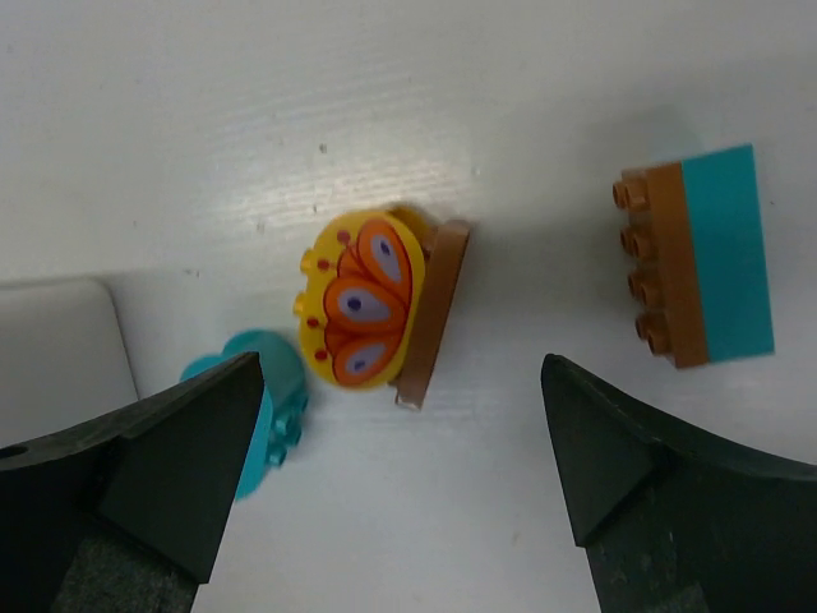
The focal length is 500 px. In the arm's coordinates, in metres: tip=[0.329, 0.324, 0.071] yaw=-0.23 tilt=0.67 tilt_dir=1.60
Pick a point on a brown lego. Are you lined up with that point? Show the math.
Brown lego: pixel (656, 236)
Where the gripper would land if lowered straight down: (413, 348)
Offset right in the picture ≈ 0.072 m
Offset up in the picture ≈ 0.038 m
Picture right, in the arm's axes = (cos(yaw), sin(yaw)) = (cos(-0.23), sin(-0.23)) = (0.974, -0.228)
Picture up, in the arm's axes = (-sin(yaw), cos(yaw)) = (0.228, 0.974)
Move = offset right × picture right + offset up × picture up = 0.072 × (0.974, -0.228) + 0.038 × (0.228, 0.974) = (0.079, 0.021) m
New position = tip + move = (0.329, 0.324) + (0.079, 0.021) = (0.408, 0.345) m
Distance to move = √(0.079² + 0.021²) = 0.082 m
Lined up (within 0.02 m)? 0.082 ≥ 0.02, so no
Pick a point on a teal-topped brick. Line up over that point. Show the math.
Teal-topped brick: pixel (719, 179)
Where the gripper would land if lowered straight down: (413, 348)
Offset right in the picture ≈ 0.088 m
Offset up in the picture ≈ 0.054 m
Picture right, in the arm's axes = (cos(yaw), sin(yaw)) = (cos(-0.23), sin(-0.23)) = (0.974, -0.228)
Picture up, in the arm's axes = (-sin(yaw), cos(yaw)) = (0.228, 0.974)
Move = offset right × picture right + offset up × picture up = 0.088 × (0.974, -0.228) + 0.054 × (0.228, 0.974) = (0.098, 0.033) m
New position = tip + move = (0.329, 0.324) + (0.098, 0.033) = (0.427, 0.357) m
Distance to move = √(0.098² + 0.033²) = 0.103 m
Lined up to begin with (within 0.02 m)? 0.103 ≥ 0.02, so no
